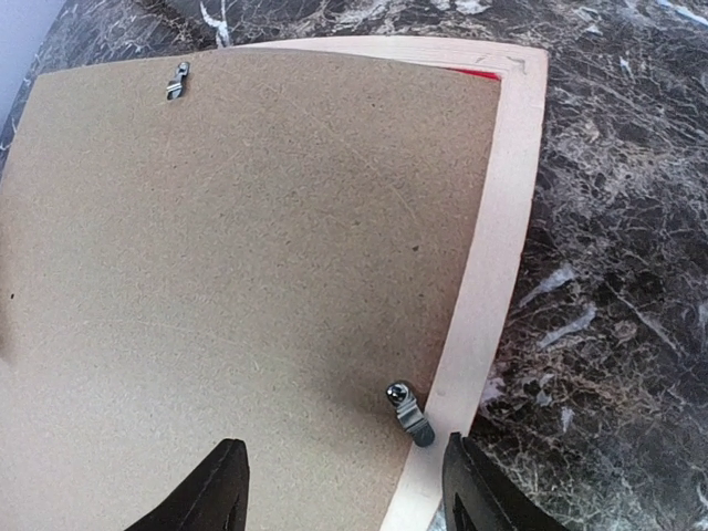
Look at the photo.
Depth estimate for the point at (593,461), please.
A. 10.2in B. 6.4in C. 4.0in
C. 4.0in
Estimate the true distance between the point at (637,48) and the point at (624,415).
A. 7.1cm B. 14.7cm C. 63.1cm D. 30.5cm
B. 14.7cm
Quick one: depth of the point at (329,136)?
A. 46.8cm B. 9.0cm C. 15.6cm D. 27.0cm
C. 15.6cm
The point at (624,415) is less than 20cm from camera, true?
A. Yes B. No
A. Yes
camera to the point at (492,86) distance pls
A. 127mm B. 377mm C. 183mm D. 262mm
A. 127mm
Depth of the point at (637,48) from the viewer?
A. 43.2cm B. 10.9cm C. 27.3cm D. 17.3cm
B. 10.9cm
